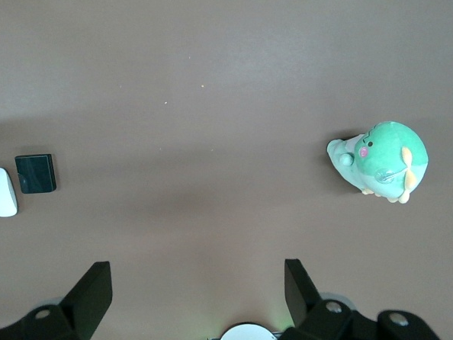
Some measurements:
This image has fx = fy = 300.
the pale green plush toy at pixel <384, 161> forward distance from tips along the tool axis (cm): 28.8
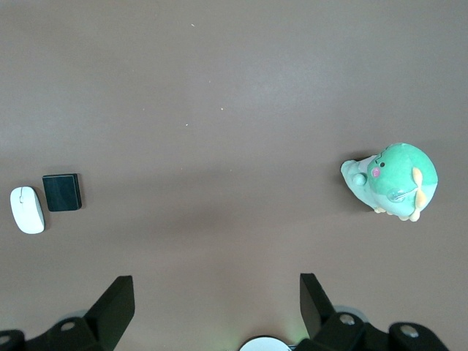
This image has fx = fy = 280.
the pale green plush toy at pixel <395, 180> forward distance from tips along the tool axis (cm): 29.0
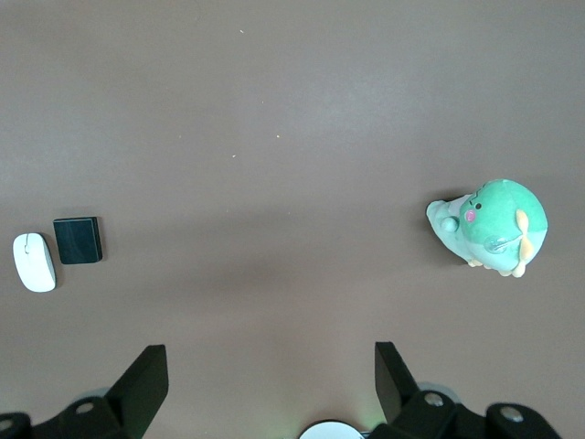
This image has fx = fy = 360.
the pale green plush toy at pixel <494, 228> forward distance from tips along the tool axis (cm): 29.0
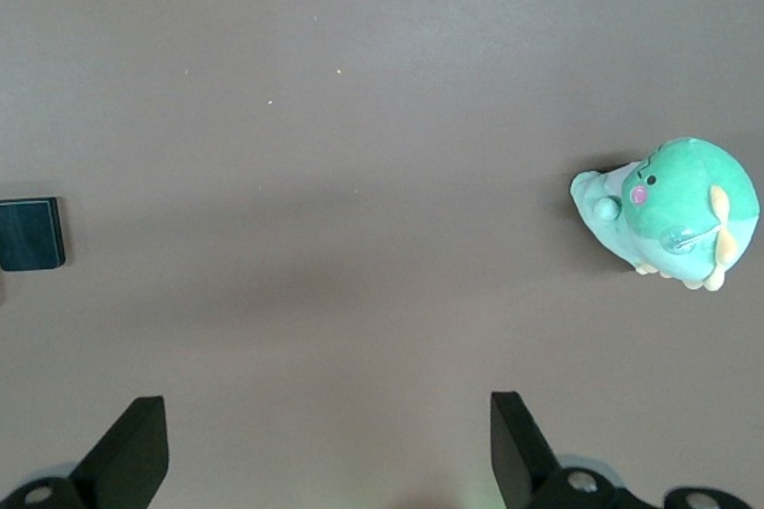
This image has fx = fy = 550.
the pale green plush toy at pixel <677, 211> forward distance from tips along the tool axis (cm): 29.0
